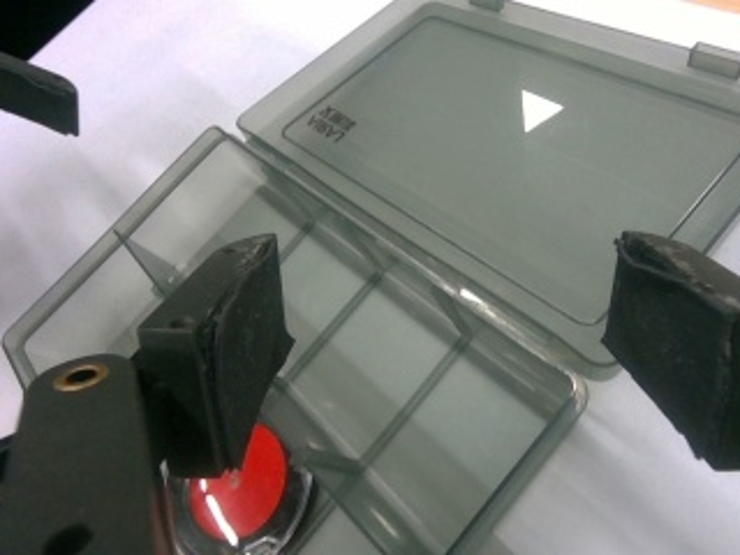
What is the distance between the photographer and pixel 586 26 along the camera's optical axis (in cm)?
22.8

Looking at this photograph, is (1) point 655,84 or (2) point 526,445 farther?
(1) point 655,84

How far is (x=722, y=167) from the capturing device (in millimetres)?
173

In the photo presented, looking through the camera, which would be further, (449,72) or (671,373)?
(449,72)

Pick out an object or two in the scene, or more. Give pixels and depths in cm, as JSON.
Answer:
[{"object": "lid", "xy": [521, 149], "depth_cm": 21.2}]

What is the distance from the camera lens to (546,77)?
0.224m

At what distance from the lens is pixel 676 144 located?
7.24 inches

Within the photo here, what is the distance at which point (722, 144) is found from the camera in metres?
0.176

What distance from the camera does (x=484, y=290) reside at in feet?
0.623

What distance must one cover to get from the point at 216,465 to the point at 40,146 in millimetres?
397

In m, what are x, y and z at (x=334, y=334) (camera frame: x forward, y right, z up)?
(0.208, -0.014, -0.023)

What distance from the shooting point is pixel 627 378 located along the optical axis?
15.7cm

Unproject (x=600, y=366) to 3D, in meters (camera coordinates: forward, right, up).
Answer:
(0.161, 0.077, -0.030)

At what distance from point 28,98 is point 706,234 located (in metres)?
0.281

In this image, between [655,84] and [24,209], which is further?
[24,209]

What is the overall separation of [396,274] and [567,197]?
7.5 cm

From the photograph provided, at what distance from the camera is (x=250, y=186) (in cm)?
27.0

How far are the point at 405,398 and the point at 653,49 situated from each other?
0.182 meters
